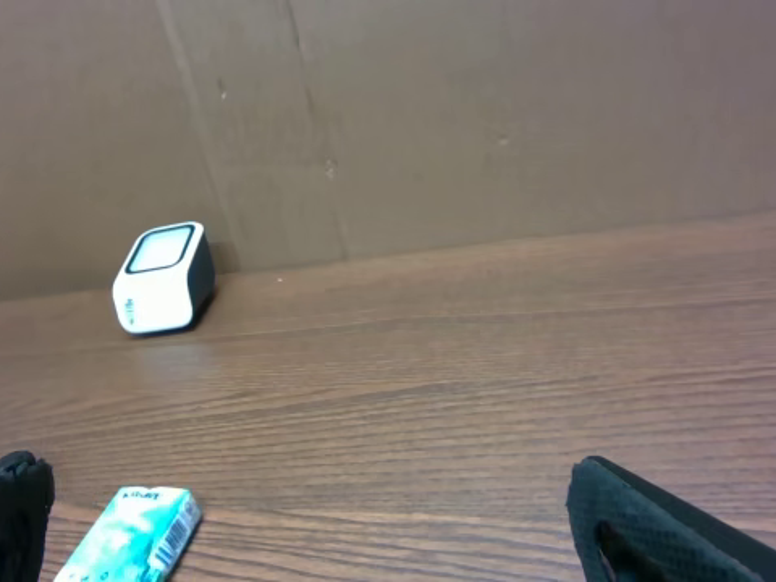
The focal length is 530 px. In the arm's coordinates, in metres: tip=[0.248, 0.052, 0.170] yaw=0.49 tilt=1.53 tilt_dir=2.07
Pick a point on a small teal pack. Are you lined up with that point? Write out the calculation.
Small teal pack: at (128, 550)
Going straight down, the gripper lands: below the picture
Gap right in the picture ≈ -0.147 m
Gap up in the picture ≈ 0.124 m
Picture right, in the arm's axes = (cos(yaw), sin(yaw)) = (cos(0.49), sin(0.49)) = (0.882, 0.471)
Picture up, in the arm's axes = (-sin(yaw), cos(yaw)) = (-0.471, 0.882)
Move = gap right * picture right + gap up * picture up = -0.147 * (0.882, 0.471) + 0.124 * (-0.471, 0.882) = (-0.188, 0.040) m
Target = tip + move = (0.248, 0.052) + (-0.188, 0.040) = (0.060, 0.092) m
Distance to move = sqrt((-0.188)^2 + 0.040^2) = 0.192 m
Lined up (within 0.02 m)? 0.192 >= 0.02, so no
